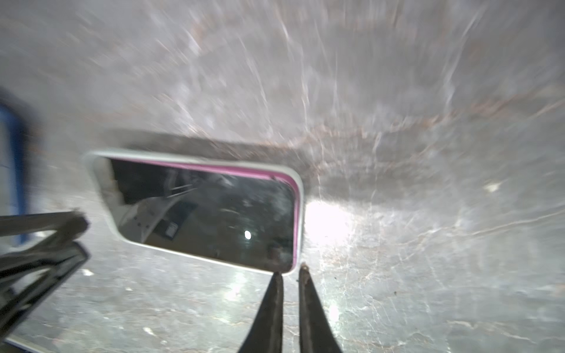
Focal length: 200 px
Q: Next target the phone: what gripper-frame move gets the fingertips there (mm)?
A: Left by 42 millimetres, up by 8 millimetres and forward by 41 millimetres
